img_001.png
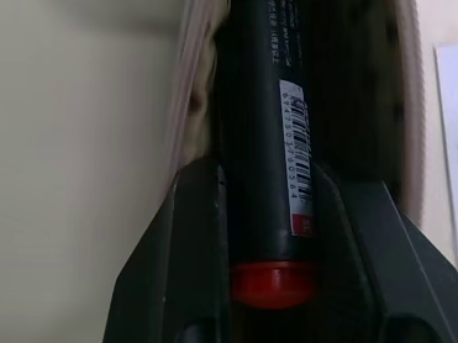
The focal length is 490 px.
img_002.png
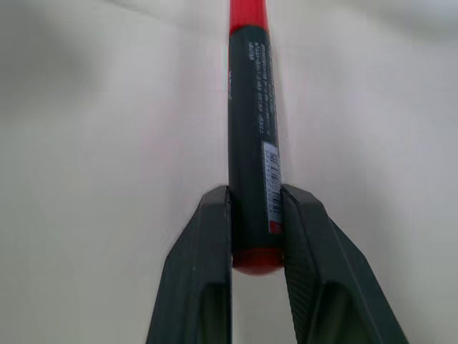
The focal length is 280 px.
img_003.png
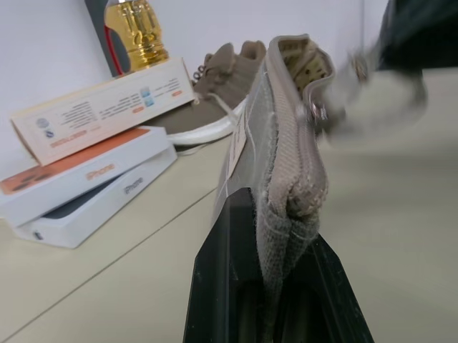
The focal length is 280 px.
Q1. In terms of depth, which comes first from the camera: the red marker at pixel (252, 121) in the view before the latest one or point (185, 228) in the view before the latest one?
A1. Point (185, 228) in the view before the latest one

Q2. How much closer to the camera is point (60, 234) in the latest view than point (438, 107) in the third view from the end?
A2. 10.0 cm

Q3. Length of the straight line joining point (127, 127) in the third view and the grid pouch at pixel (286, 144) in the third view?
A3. 32.4 cm

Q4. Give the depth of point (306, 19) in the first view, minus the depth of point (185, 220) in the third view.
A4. -14.9 cm

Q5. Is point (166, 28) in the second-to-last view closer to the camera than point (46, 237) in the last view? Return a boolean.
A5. True

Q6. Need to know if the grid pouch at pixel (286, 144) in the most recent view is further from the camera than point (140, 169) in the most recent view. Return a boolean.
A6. False

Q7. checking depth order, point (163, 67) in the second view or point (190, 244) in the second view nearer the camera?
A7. Point (190, 244) in the second view

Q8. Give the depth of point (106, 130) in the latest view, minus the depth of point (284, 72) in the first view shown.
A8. 24.7 cm

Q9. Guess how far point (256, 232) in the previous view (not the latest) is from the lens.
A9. 8.0 cm

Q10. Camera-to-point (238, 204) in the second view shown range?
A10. 8.5 cm

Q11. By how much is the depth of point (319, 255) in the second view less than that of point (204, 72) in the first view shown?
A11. 3.3 cm

